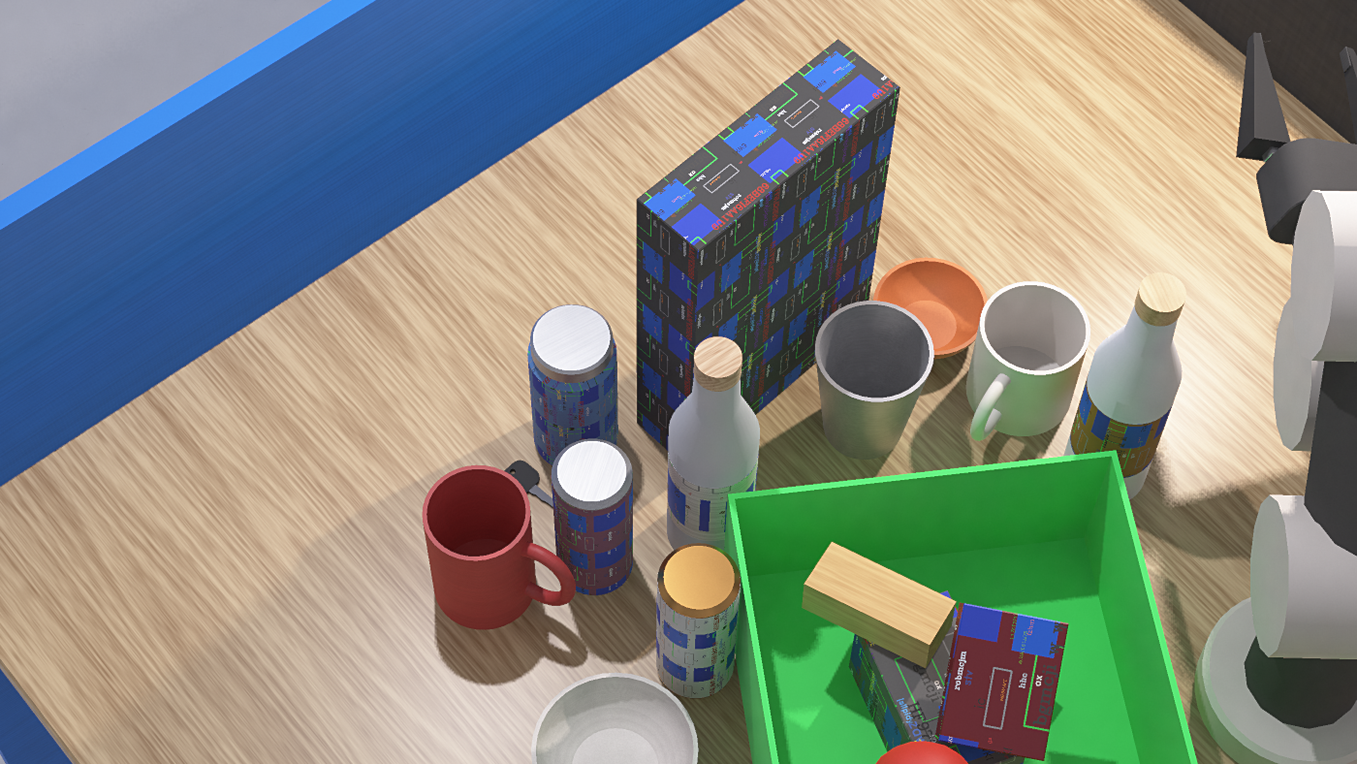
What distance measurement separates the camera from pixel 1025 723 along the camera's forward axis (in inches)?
60.29

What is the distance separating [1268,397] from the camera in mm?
1787

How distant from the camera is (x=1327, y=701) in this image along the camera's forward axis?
157.8cm

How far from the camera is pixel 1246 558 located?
1.719 m

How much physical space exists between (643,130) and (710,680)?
48.1 cm

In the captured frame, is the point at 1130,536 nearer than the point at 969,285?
Yes

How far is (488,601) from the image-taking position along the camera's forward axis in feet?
5.401

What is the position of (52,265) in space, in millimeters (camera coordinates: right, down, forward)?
(-435, -81, 1706)

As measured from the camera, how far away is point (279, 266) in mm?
1901

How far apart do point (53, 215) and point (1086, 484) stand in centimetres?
72.3

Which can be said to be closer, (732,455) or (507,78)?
(732,455)

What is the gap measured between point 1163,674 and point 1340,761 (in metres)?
0.151

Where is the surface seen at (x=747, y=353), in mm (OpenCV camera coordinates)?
(48, -20, 1682)

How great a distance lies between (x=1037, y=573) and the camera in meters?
1.708

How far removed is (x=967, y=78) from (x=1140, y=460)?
0.394m

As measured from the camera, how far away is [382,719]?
1648 mm

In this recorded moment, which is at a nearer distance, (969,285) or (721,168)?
(721,168)
